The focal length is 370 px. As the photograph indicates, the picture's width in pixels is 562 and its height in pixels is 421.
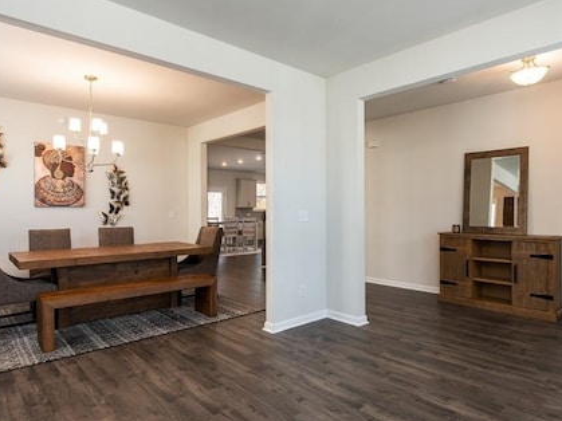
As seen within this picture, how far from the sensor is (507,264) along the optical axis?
14.7ft

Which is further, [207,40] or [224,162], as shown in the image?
[224,162]

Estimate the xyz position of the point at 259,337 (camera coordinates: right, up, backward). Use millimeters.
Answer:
(-193, -1233, -3633)

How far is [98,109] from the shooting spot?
5.77 metres

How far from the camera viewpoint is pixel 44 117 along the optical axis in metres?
5.54

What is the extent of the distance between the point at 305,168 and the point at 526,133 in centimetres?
285

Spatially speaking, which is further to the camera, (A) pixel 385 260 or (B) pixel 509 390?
(A) pixel 385 260

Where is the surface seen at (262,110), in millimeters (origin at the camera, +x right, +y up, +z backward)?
(-253, 1467, -5454)

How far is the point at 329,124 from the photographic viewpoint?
14.1 ft

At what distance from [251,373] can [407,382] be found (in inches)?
44.9

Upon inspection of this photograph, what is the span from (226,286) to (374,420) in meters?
4.25

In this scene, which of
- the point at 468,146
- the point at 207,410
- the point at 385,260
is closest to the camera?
the point at 207,410

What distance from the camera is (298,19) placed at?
295cm

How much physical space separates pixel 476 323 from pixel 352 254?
153cm

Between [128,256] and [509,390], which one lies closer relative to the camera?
[509,390]

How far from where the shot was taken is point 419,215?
546 cm

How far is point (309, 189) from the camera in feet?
13.5

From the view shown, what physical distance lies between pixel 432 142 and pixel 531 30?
8.95ft

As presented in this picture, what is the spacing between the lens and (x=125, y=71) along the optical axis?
4120 mm

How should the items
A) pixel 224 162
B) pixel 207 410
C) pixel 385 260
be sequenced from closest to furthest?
pixel 207 410 → pixel 385 260 → pixel 224 162

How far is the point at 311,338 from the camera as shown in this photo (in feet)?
11.7

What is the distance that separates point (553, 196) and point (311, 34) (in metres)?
3.44

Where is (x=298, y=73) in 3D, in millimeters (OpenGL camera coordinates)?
(207, 1513, -4054)
